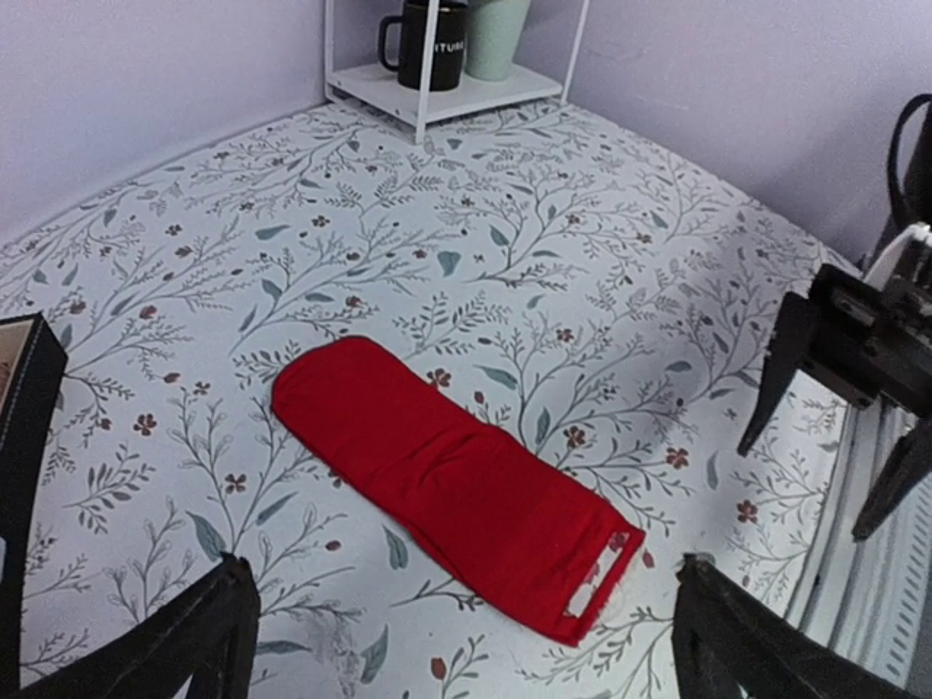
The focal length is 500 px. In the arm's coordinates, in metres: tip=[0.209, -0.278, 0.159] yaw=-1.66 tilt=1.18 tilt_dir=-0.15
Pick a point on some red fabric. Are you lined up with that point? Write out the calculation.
Red fabric: pixel (519, 532)
Spot straight below the gripper: (416, 661)
Gap right in the picture ≈ 0.052 m
Gap up in the picture ≈ 0.071 m
Picture right, in the arm's axes = (cos(yaw), sin(yaw)) = (cos(-1.66), sin(-1.66)) = (-0.089, -0.996)
Picture up, in the arm's axes = (-sin(yaw), cos(yaw)) = (0.996, -0.089)
Move = gap right × picture right + gap up × picture up = 0.052 × (-0.089, -0.996) + 0.071 × (0.996, -0.089) = (0.066, -0.058) m
Goal = tip + move = (0.209, -0.278) + (0.066, -0.058) = (0.275, -0.336) m
Length of the move = √(0.066² + (-0.058)²) = 0.088 m
Lined up (within 0.02 m)? 0.088 ≥ 0.02, so no
